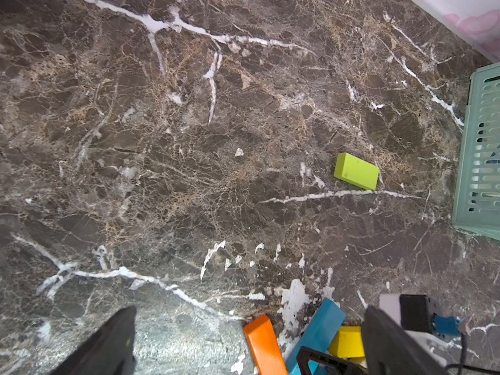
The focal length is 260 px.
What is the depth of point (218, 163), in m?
0.277
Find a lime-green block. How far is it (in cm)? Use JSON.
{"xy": [355, 172], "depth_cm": 33.2}
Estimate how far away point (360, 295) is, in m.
0.355
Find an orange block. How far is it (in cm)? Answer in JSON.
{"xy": [259, 332], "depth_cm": 28.1}
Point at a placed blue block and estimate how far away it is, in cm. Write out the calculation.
Location: (327, 320)
Edge pixels: (303, 333), (327, 349)
Apparent size = √((327 − 303)² + (349 − 333)²) = 29 px
Real size ≈ 3.4 cm
Distance from the camera = focal length × real size / apparent size = 260 × 3.4 / 29 = 30.5 cm
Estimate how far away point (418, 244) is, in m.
0.405
